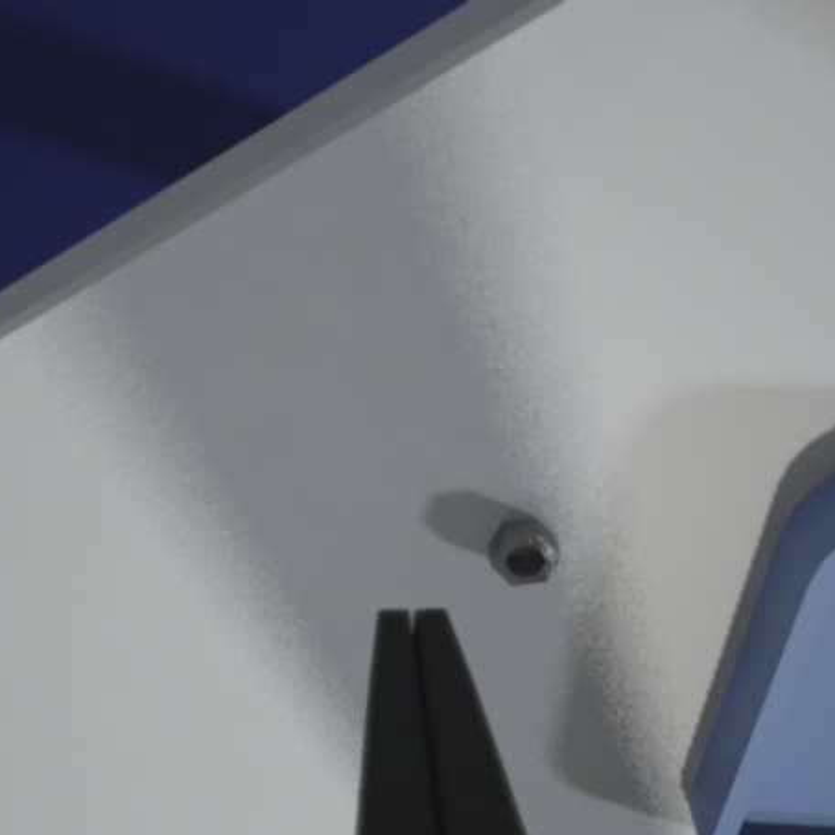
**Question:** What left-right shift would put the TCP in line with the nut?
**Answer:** Right by 0.032 m

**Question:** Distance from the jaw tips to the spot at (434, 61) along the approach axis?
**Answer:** 0.070 m

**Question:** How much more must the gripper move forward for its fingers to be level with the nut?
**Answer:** 0.064 m

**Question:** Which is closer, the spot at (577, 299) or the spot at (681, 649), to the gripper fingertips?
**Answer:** The spot at (577, 299)

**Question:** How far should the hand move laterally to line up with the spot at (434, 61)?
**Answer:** Right by 0.006 m

